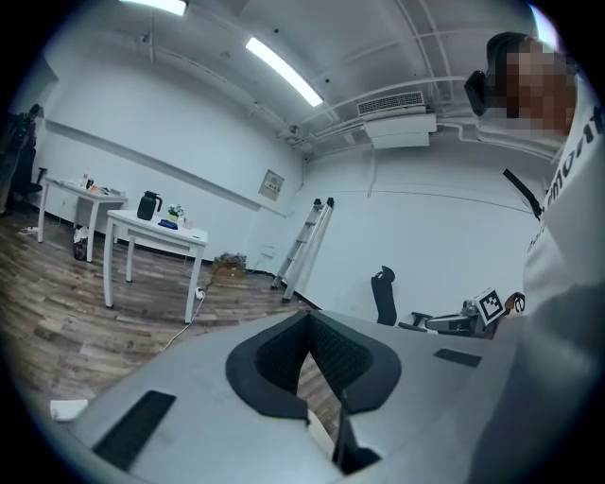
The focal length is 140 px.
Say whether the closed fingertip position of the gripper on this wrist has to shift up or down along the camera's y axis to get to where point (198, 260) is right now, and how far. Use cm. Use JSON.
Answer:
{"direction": "down", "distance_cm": 9.8}

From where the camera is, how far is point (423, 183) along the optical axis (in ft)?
5.21

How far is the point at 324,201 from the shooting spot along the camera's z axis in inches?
108.61

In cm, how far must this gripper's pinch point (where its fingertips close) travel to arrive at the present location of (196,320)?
152.8

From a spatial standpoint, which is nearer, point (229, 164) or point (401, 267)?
point (401, 267)

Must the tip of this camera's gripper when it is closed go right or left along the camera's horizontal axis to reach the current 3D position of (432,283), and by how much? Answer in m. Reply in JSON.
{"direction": "right", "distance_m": 1.438}

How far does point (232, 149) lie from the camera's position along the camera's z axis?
2.19 meters

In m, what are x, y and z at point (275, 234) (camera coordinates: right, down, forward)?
(-0.717, -0.148, 3.321)

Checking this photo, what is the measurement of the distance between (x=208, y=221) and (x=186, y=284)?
4.068 feet

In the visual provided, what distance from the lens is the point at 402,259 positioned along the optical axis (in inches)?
63.21

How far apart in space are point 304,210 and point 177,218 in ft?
7.73

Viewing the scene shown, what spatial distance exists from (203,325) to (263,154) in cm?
300.7

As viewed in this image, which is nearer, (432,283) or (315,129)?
(432,283)

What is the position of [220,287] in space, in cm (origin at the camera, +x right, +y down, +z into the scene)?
(-123.5, 67.7, 184.3)

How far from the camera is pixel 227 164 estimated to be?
2.22 meters

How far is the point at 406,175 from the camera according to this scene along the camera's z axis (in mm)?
1778

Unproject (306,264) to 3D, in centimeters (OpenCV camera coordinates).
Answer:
(1.3, 43.5, 267.1)

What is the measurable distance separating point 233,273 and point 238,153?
2255 mm

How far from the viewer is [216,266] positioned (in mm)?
2299

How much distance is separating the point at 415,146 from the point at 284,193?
2730 mm

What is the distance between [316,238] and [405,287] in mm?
1543

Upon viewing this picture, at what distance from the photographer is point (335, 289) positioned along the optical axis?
2.15 metres

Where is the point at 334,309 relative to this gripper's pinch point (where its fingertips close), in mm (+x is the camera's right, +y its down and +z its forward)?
(424, 1001, 1950)

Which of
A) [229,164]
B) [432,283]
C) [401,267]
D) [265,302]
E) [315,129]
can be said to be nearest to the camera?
[432,283]

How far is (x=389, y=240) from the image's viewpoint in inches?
69.82

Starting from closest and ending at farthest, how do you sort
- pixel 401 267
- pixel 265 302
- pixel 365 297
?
pixel 401 267 < pixel 365 297 < pixel 265 302
